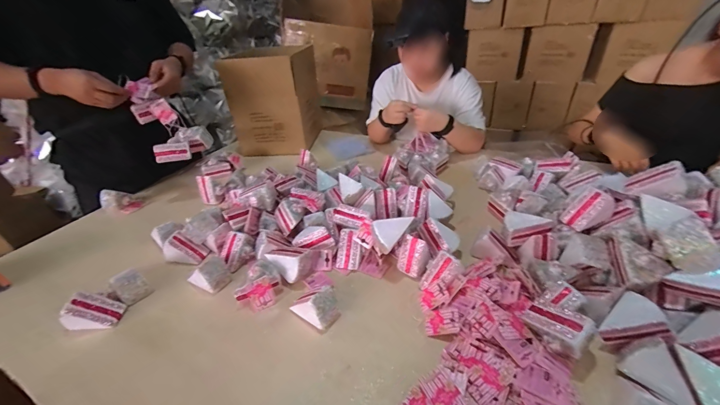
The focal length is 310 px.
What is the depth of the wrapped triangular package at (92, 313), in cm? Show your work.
Edge pixels: (60, 311), (125, 311)
True size ~ 12.4 cm
Apparent size = 125 - 60 = 65 px
Depth = focal length * true size / apparent size = 310 * 12.4 / 65 = 59.1 cm
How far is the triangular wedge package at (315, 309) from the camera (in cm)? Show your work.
Edge pixels: (332, 287), (302, 319)
True size ~ 8.3 cm
Apparent size = sqrt((332 - 302)**2 + (319 - 287)**2) = 44 px
Depth = focal length * true size / apparent size = 310 * 8.3 / 44 = 58.5 cm
